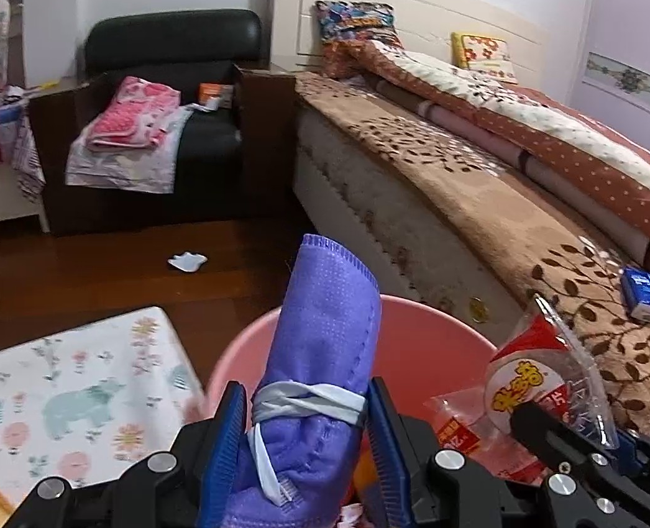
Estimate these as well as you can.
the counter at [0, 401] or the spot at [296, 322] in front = spot at [296, 322]
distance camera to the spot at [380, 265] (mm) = 828
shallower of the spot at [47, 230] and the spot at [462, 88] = spot at [462, 88]
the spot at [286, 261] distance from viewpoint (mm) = 1215
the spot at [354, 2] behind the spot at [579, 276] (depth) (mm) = 1073
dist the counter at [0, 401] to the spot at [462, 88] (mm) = 1079
